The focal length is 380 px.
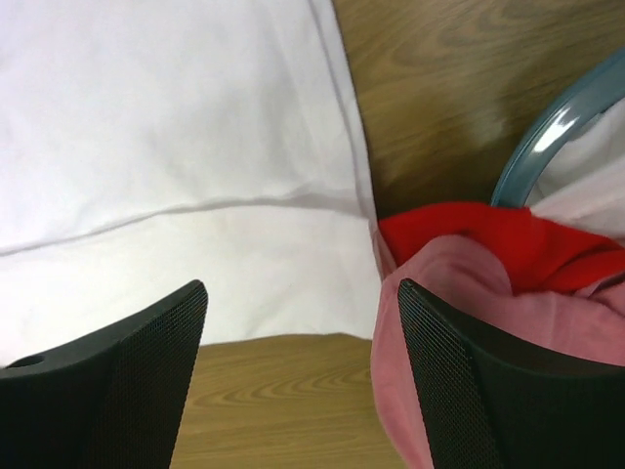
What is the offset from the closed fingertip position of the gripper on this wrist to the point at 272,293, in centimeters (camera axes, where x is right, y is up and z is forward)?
(-2.4, -2.1, 12.7)

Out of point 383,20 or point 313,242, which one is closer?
point 383,20

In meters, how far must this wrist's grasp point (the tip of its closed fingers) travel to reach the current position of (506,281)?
0.089

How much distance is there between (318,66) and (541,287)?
14.9cm

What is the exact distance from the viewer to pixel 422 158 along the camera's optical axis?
210 mm

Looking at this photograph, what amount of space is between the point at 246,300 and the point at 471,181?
0.173 metres

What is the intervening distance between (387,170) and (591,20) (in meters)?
0.111

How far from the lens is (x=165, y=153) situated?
0.231 meters

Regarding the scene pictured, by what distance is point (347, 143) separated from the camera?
0.694 feet

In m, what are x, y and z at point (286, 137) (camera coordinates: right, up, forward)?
(-0.016, 0.056, 0.215)

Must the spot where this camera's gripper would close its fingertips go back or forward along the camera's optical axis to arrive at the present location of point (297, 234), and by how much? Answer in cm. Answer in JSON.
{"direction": "forward", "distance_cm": 9.8}

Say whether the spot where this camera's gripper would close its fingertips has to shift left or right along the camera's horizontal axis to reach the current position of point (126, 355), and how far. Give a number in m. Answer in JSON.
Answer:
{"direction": "left", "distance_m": 0.037}

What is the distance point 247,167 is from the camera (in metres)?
0.228

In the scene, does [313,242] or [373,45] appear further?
[313,242]

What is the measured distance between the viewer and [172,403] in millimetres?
113

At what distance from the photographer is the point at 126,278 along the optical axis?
291mm

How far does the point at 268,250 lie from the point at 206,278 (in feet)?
0.184

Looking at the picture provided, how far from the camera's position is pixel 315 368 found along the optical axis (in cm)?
31.3

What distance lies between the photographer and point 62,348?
0.086 m

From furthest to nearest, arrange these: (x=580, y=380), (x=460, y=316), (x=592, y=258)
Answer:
(x=592, y=258), (x=460, y=316), (x=580, y=380)

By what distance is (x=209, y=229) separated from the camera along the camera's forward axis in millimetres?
255

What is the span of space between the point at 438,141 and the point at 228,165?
0.397 ft

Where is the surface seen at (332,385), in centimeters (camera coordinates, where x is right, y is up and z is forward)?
(1.5, -12.5, 32.1)

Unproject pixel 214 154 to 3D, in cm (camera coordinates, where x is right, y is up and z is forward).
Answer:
(-6.0, 4.8, 22.7)

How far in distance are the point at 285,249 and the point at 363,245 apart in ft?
0.169

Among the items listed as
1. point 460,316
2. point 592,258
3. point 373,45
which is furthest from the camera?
point 373,45

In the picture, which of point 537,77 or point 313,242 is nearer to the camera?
point 537,77
